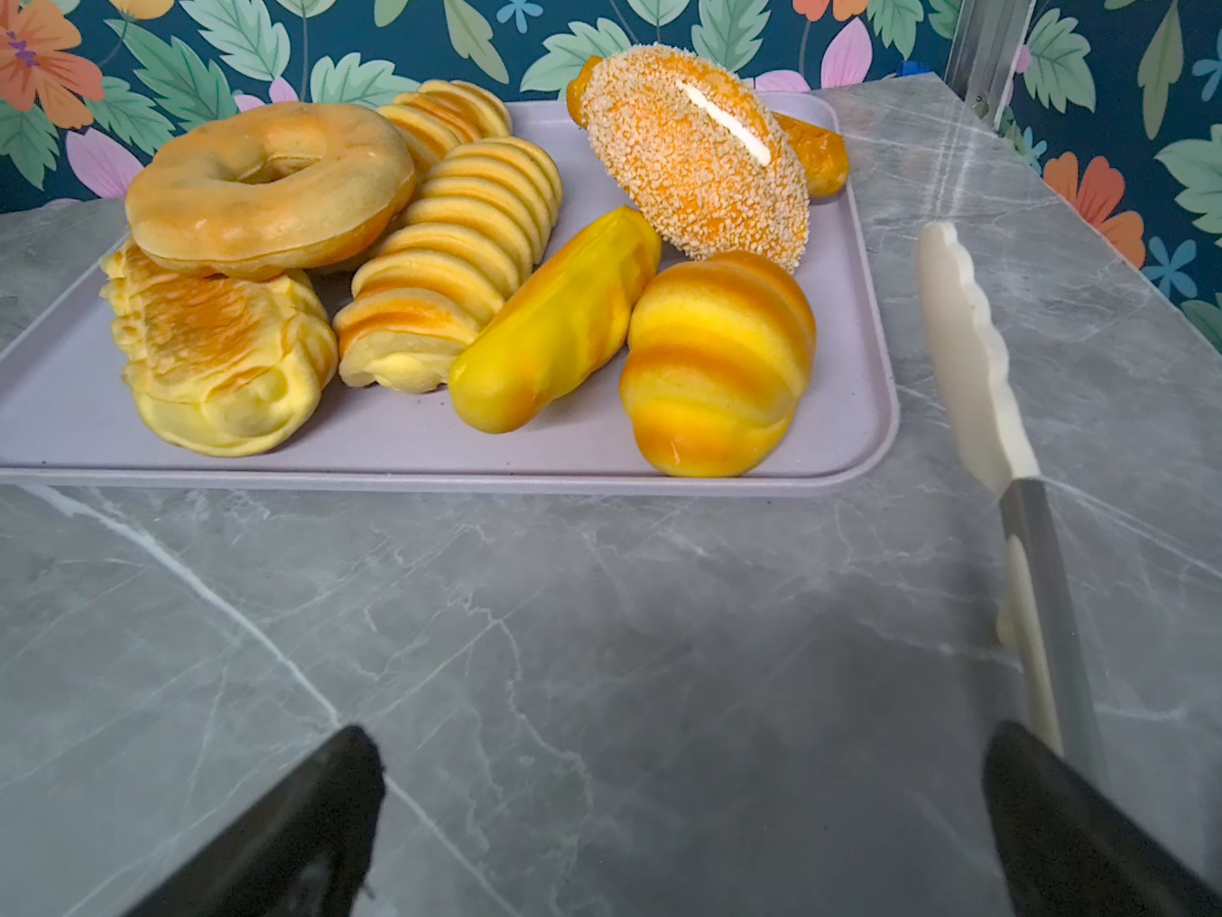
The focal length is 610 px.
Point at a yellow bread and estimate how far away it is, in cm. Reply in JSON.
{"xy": [228, 345], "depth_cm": 21.4}
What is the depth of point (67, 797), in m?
0.164
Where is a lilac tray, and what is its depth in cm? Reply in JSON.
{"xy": [41, 420], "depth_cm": 25.5}
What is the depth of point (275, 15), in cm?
36.3
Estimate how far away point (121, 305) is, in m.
0.239
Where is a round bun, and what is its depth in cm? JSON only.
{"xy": [282, 187], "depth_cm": 22.4}
